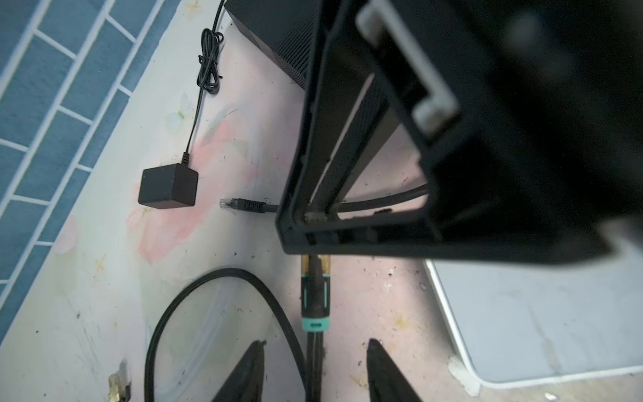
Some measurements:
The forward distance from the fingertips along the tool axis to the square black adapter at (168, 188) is 14.3 cm.
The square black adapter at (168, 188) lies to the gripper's left.
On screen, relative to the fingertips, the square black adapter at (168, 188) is higher.
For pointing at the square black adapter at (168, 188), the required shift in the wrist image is up.
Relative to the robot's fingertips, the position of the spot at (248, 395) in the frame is lower.
